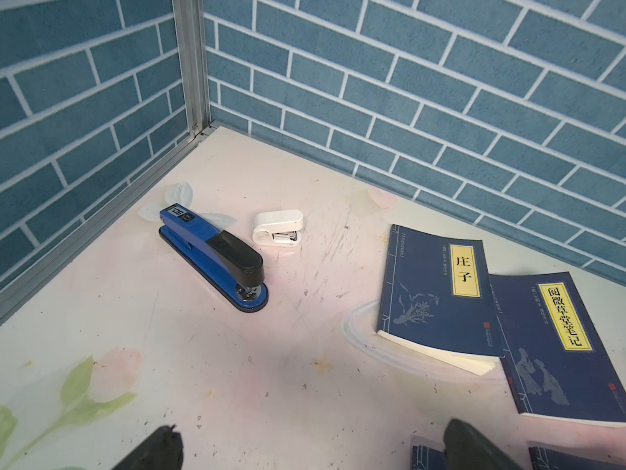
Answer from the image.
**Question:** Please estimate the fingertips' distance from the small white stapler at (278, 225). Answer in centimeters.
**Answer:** About 27.2 centimeters

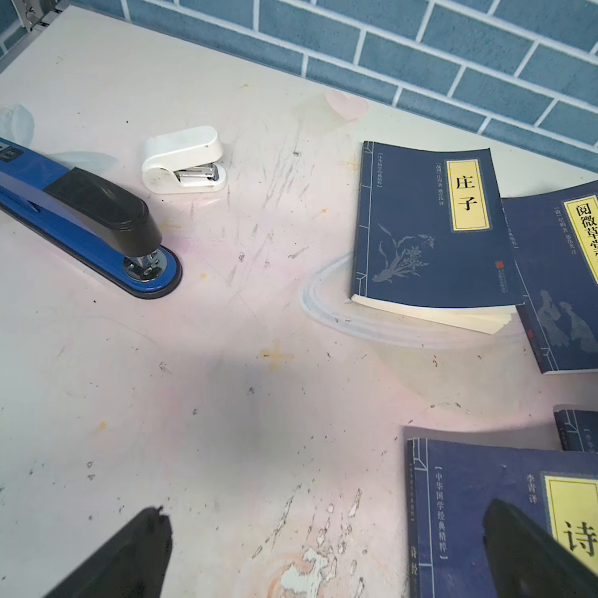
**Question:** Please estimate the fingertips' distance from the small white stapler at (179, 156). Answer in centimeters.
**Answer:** About 25.8 centimeters

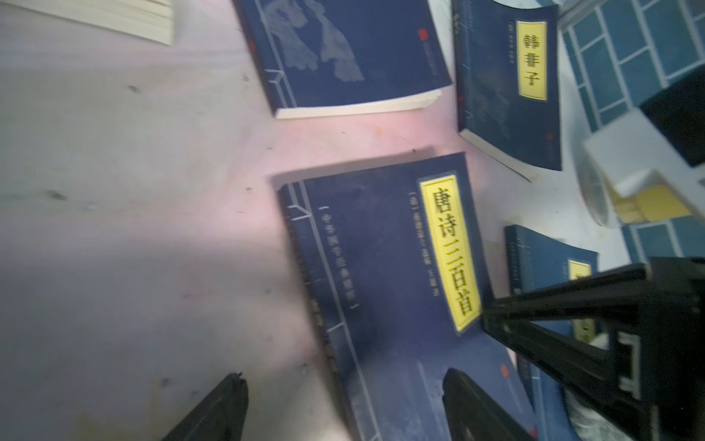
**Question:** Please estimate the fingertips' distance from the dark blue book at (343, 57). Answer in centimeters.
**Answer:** About 15.5 centimeters

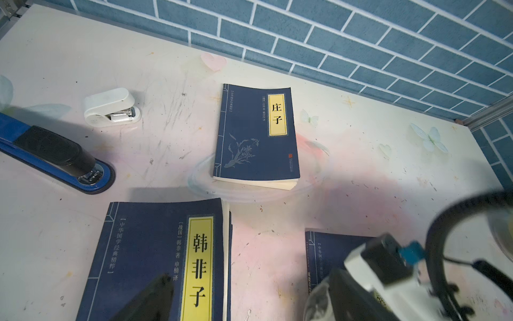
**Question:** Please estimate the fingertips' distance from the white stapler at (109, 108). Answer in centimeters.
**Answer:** About 27.2 centimeters

